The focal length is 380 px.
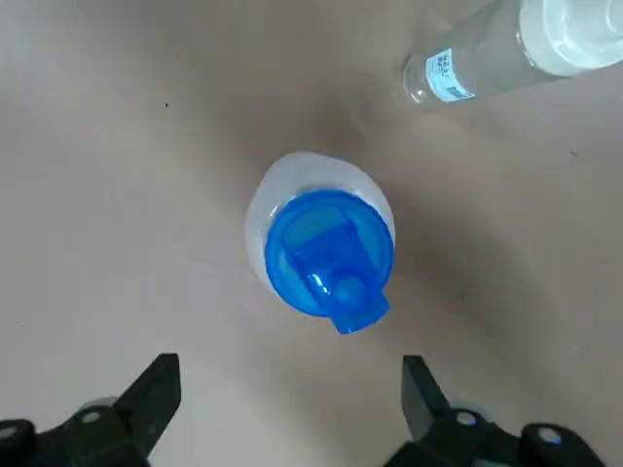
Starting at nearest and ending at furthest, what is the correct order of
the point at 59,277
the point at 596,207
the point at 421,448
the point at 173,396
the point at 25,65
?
1. the point at 421,448
2. the point at 173,396
3. the point at 25,65
4. the point at 59,277
5. the point at 596,207

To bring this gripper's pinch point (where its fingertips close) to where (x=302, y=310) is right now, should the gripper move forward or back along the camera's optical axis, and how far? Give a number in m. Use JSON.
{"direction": "forward", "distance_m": 0.030}

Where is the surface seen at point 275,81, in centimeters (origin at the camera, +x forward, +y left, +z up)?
(38.3, 3.8, 16.0)

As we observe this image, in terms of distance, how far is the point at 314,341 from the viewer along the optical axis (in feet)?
1.50

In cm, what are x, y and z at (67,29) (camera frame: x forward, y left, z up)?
(35.6, 23.3, 19.9)

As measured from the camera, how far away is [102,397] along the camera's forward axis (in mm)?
454

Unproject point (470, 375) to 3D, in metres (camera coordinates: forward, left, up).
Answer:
(0.490, -0.205, -0.178)

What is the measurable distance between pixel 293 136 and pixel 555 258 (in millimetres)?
348

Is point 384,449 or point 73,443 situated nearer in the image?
point 73,443

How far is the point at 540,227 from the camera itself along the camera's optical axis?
0.45 meters

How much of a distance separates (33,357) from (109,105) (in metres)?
0.30

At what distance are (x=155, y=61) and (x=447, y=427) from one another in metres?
0.40

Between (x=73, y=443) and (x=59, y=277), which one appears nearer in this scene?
(x=73, y=443)

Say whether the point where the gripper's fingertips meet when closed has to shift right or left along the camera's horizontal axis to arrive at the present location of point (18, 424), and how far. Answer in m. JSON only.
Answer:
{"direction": "left", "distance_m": 0.066}

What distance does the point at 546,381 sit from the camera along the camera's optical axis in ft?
1.65

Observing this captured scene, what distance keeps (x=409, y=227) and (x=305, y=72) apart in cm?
20.2

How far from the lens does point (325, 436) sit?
494 millimetres

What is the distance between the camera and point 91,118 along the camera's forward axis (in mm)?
377

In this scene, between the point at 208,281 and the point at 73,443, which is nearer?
the point at 73,443

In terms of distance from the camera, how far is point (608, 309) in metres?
0.48

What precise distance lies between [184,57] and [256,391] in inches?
15.22

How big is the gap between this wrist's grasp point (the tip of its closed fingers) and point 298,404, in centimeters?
36.0

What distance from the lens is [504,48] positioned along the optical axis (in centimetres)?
21.5

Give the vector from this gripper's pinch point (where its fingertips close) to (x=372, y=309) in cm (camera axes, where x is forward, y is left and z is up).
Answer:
(1.6, -3.5, 1.8)

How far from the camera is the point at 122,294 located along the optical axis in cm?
42.4

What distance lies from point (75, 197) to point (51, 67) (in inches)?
4.96

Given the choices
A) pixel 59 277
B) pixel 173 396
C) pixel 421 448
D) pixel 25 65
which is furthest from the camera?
pixel 59 277
